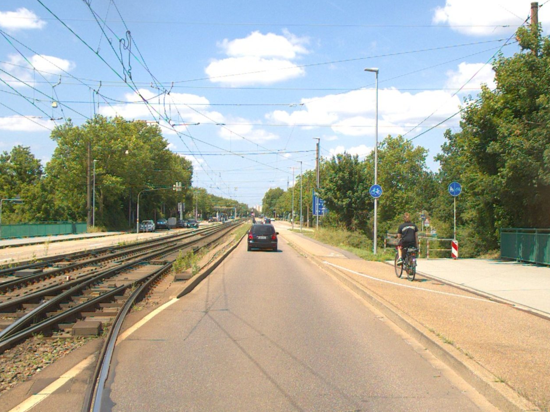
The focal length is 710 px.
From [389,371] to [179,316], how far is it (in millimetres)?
4880

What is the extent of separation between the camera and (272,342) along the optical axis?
9038mm

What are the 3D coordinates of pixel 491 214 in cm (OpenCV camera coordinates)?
(1040, 40, 3366)

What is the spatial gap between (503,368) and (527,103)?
71.5 ft

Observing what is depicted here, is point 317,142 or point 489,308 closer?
point 489,308

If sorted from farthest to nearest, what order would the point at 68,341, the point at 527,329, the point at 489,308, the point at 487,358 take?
the point at 489,308 > the point at 527,329 > the point at 68,341 > the point at 487,358

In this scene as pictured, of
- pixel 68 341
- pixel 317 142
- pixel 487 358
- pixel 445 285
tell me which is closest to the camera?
pixel 487 358

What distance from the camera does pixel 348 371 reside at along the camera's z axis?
7.22m

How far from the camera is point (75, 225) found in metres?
79.3

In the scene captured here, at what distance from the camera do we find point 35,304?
1370 cm

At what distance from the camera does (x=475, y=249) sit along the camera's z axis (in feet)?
118

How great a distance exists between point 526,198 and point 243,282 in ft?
45.2

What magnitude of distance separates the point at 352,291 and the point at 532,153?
13036 mm

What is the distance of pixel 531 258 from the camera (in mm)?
26800

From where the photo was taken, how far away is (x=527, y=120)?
25896 mm

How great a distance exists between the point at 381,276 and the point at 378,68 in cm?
1639

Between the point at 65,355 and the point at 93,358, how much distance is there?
37 cm

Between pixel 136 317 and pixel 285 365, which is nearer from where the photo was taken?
pixel 285 365

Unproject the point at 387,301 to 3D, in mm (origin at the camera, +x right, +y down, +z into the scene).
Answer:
(2084, 1677, 13008)

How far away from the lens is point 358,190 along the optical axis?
163 ft

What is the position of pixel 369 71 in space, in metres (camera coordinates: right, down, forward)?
(4.55, -6.17, 33.93)

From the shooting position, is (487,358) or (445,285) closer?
(487,358)

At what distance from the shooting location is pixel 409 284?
1735 cm
